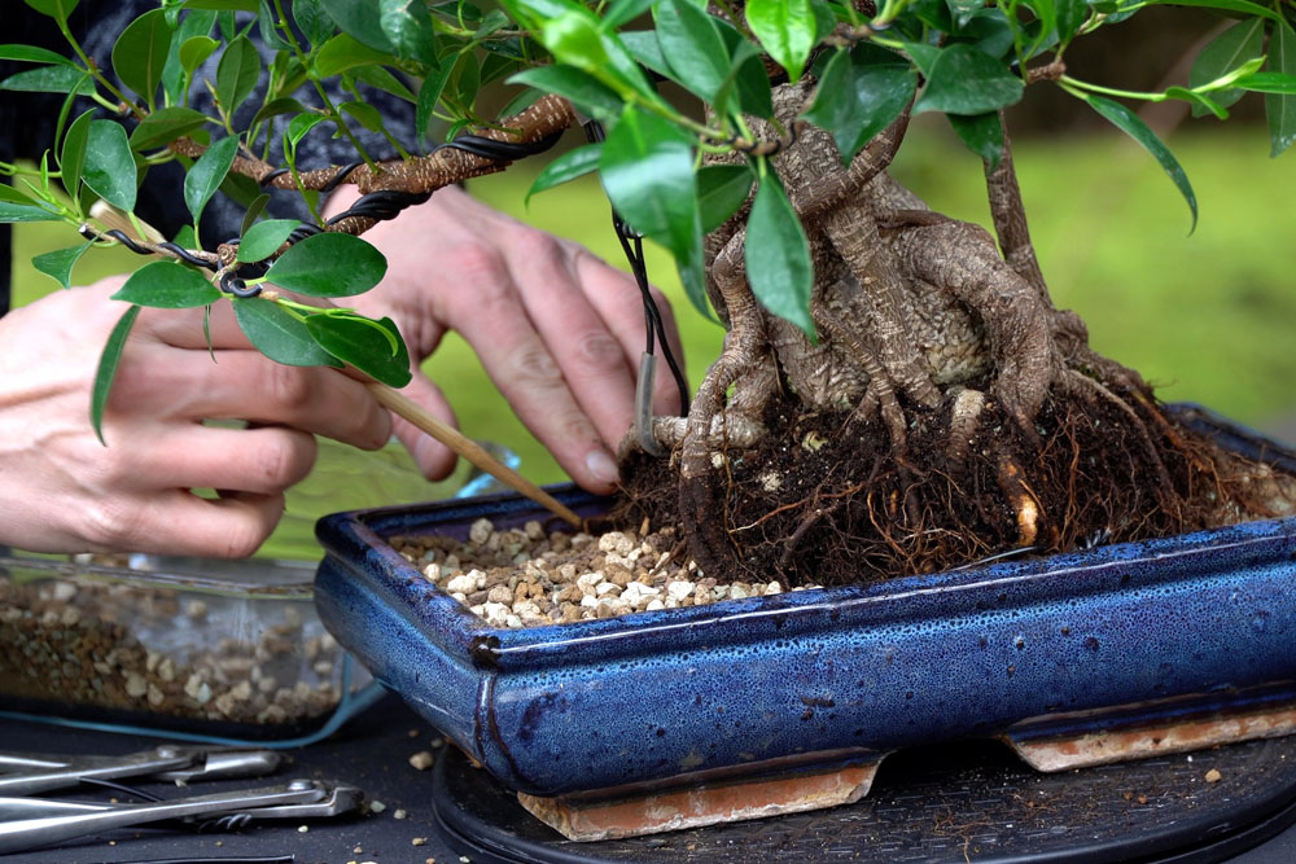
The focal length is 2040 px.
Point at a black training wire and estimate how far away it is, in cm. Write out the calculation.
Location: (643, 284)
Endpoints: (589, 121), (687, 413)
Span in the image = sqrt((687 - 589)^2 + (413 - 121)^2) = 308 px
Real span: about 8.9 cm
Distance = focal length * real span / span in the image = 2040 * 8.9 / 308 = 58.9 cm
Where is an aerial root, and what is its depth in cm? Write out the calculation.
Location: (1134, 421)
Endpoints: (1073, 369), (1173, 488)
Span in the image = sqrt((1173 - 1073)^2 + (488 - 369)^2) = 155 px
Real span: about 4.5 cm
Distance = focal length * real span / span in the image = 2040 * 4.5 / 155 = 59.2 cm
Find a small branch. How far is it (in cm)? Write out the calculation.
Location: (412, 170)
Endpoints: (175, 150), (572, 123)
Span in the image = sqrt((572 - 175)^2 + (150 - 123)^2) = 398 px
Real span: about 10.8 cm
Distance = focal length * real span / span in the image = 2040 * 10.8 / 398 = 55.4 cm
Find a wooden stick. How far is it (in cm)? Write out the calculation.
Location: (402, 404)
Endpoints: (95, 206), (581, 525)
Span in the image = sqrt((581 - 95)^2 + (525 - 206)^2) = 581 px
Real span: about 17.8 cm
Distance = focal length * real span / span in the image = 2040 * 17.8 / 581 = 62.5 cm
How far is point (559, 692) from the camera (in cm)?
50.5
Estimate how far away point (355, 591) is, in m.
0.584
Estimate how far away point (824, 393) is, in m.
0.604
